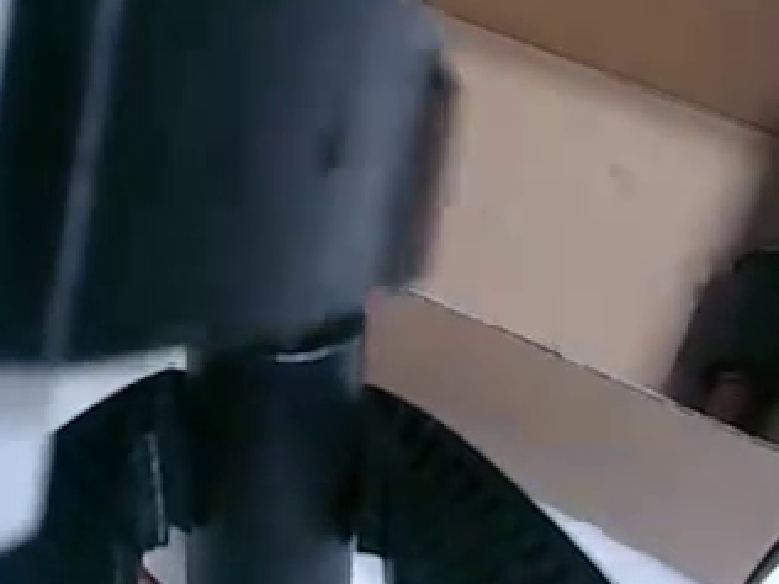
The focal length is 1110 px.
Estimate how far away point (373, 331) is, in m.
0.23
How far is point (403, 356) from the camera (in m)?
0.23
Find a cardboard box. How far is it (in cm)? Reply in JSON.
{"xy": [676, 104], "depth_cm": 33.3}
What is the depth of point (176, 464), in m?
0.13
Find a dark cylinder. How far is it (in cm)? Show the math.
Position in the image: (272, 412)
Edge pixels: (193, 482), (356, 482)
Span in pixels = 356 - 193 = 163 px
Actual span ≈ 1.9 cm
Distance from the camera = focal length · actual span / span in pixels = 1110 · 1.9 / 163 = 12.9 cm
